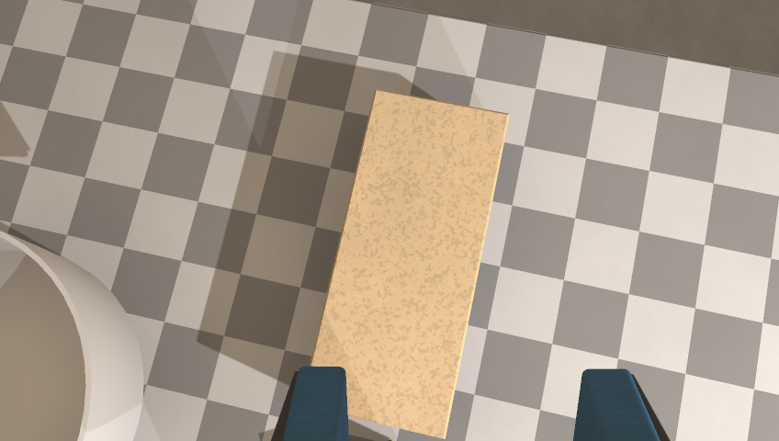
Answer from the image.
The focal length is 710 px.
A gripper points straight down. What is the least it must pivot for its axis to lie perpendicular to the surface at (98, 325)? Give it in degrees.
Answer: 86
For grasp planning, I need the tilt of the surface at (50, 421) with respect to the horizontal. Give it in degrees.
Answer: 0
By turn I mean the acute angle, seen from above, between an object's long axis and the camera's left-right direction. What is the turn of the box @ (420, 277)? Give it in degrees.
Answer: 78
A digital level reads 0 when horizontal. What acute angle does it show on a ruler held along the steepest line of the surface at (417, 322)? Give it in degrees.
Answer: 0
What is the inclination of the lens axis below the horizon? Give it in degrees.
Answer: 78
